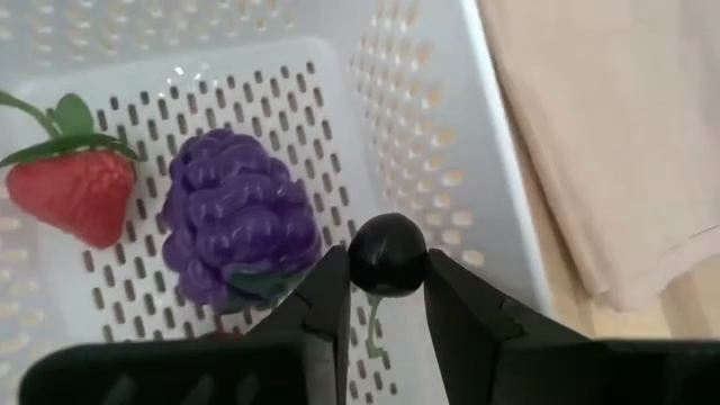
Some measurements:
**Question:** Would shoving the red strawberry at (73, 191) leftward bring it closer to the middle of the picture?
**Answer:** no

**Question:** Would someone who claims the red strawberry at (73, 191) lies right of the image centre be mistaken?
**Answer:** yes

